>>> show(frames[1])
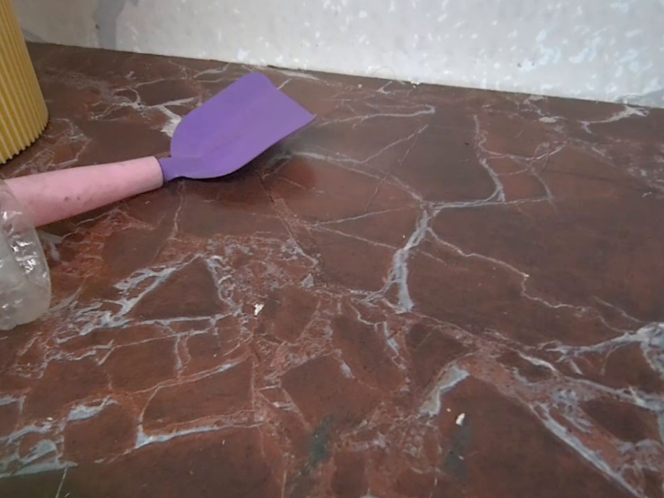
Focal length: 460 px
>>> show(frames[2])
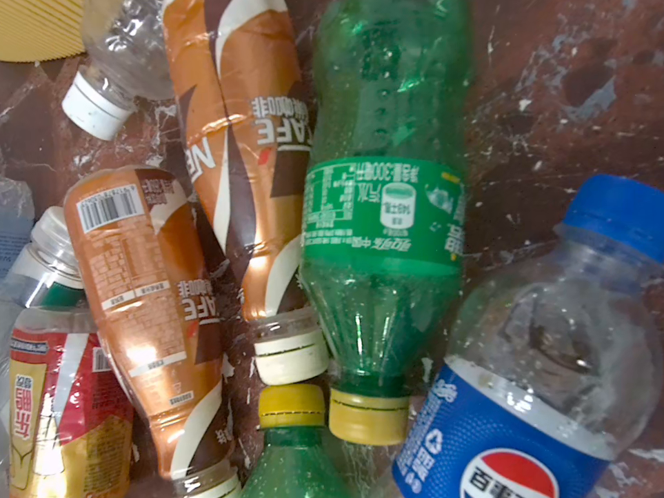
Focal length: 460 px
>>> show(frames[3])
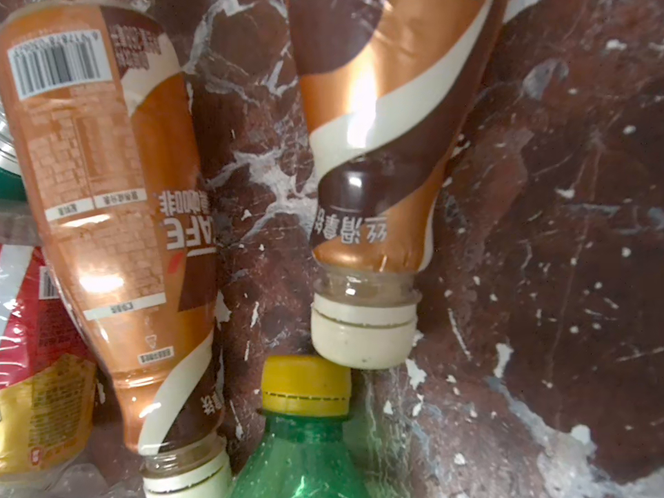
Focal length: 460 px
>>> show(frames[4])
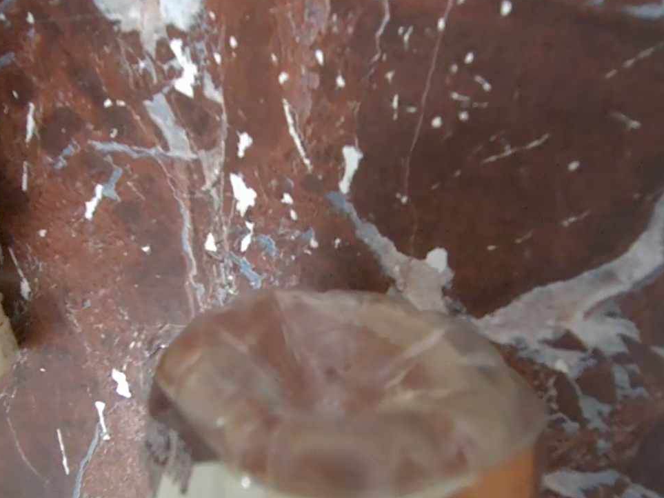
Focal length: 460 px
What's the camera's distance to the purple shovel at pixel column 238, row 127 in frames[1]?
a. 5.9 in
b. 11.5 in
b
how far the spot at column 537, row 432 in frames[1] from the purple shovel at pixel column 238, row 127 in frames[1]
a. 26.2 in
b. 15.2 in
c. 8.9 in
c
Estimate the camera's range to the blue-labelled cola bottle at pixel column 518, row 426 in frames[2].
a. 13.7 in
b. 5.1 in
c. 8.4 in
b
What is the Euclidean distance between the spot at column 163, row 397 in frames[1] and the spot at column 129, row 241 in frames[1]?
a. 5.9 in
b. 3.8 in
b
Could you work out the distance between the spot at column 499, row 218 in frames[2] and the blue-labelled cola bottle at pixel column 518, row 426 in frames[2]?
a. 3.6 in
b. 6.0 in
a
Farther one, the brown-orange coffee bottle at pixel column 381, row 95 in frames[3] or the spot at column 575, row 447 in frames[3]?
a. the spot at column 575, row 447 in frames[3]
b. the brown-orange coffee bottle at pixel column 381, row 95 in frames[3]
a
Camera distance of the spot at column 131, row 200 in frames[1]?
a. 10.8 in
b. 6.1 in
a
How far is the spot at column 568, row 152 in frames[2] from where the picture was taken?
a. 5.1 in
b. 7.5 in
b
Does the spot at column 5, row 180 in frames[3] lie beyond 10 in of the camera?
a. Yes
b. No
b
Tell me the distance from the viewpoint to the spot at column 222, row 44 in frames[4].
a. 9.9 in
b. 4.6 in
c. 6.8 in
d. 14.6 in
b
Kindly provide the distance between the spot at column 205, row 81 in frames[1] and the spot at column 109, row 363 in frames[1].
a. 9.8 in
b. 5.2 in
a
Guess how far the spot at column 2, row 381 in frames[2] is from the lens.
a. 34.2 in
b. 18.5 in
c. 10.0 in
c
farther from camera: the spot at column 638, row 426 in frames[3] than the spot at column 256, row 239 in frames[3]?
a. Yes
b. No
b
